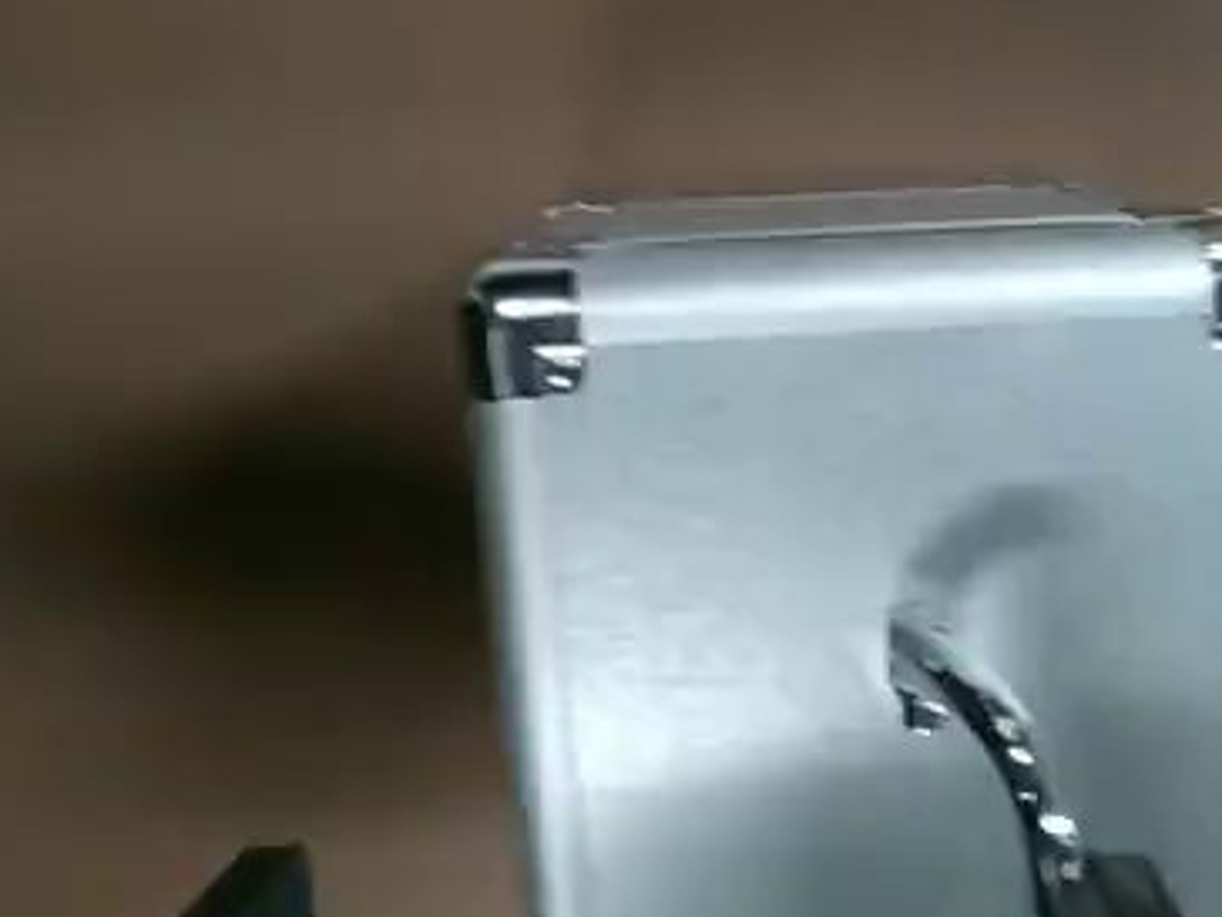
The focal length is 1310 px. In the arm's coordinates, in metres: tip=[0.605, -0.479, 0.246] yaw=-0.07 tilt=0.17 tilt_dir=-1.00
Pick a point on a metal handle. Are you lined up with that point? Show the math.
Metal handle: pixel (938, 690)
Where the gripper would land: (687, 600)
Gap right in the picture ~ 0.045 m
Gap up in the picture ~ -0.017 m
Picture right, in the arm's axes = (cos(yaw), sin(yaw)) = (cos(-0.07), sin(-0.07)) = (0.998, -0.070)
Picture up, in the arm's axes = (-sin(yaw), cos(yaw)) = (0.070, 0.998)
Move = gap right * picture right + gap up * picture up = 0.045 * (0.998, -0.070) + (-0.017) * (0.070, 0.998) = (0.044, -0.020) m
New position = tip + move = (0.605, -0.479) + (0.044, -0.020) = (0.649, -0.499) m
Distance to move = sqrt(0.044**2 + (-0.020)**2) = 0.048 m
Lined up (within 0.02 m)? 0.048 >= 0.02, so no
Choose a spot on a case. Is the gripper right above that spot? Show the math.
Case: pixel (1005, 411)
Where the gripper would land: (687, 600)
Gap right in the picture ~ 0.059 m
Gap up in the picture ~ 0.033 m
Picture right, in the arm's axes = (cos(yaw), sin(yaw)) = (cos(-0.07), sin(-0.07)) = (0.998, -0.070)
Picture up, in the arm's axes = (-sin(yaw), cos(yaw)) = (0.070, 0.998)
Move = gap right * picture right + gap up * picture up = 0.059 * (0.998, -0.070) + 0.033 * (0.070, 0.998) = (0.061, 0.029) m
New position = tip + move = (0.605, -0.479) + (0.061, 0.029) = (0.666, -0.450) m
Distance to move = sqrt(0.061**2 + 0.029**2) = 0.068 m
Lined up (within 0.02 m)? 0.068 >= 0.02, so no
